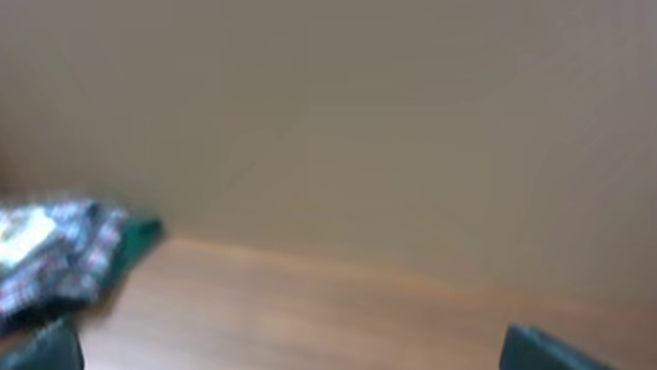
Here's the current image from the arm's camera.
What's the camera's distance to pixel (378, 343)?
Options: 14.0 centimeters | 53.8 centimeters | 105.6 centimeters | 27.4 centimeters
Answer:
53.8 centimeters
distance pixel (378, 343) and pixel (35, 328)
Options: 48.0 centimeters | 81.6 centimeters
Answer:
48.0 centimeters
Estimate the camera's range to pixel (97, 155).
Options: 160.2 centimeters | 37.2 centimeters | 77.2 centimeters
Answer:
77.2 centimeters
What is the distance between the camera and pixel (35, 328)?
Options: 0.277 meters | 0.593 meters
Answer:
0.593 meters
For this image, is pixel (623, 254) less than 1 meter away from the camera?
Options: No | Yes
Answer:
Yes
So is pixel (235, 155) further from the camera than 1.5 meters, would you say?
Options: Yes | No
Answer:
No
